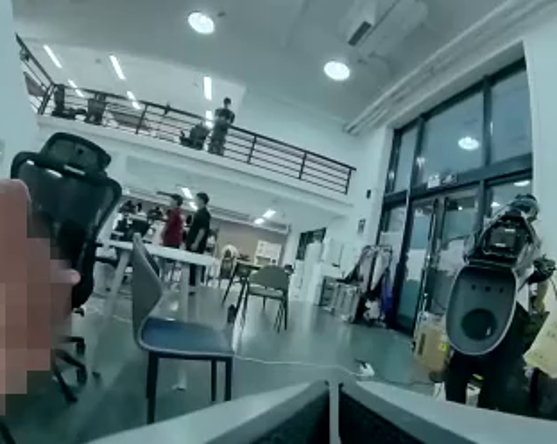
I'm wondering how far the surface at (145, 142) is from the surface at (355, 240).
A) 1679 centimetres
B) 263 centimetres
C) 905 centimetres
D) 488 centimetres
D)
Give me the range from the camera to the surface at (145, 142).
A) 548 centimetres
B) 968 centimetres
C) 1710 centimetres
A)
Compared with the surface at (409, 274), is the surface at (201, 61) farther from the camera?
A) Yes
B) No
A)
closer to camera: the surface at (346, 122) or the surface at (269, 43)?
A) the surface at (346, 122)
B) the surface at (269, 43)
B)
